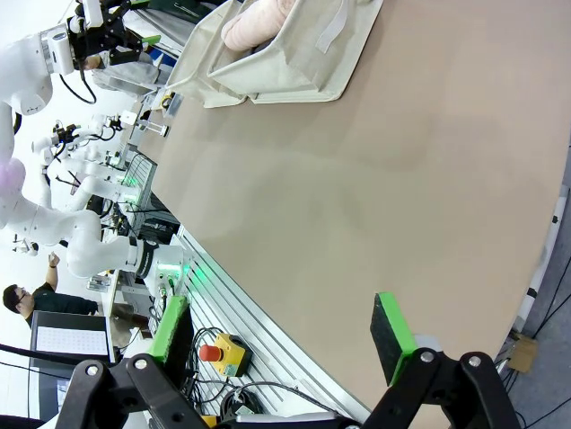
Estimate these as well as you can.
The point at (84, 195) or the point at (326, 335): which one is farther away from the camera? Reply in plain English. It would be the point at (84, 195).
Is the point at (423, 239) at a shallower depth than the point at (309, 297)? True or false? True
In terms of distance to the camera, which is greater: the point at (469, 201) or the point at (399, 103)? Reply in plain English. The point at (399, 103) is farther.
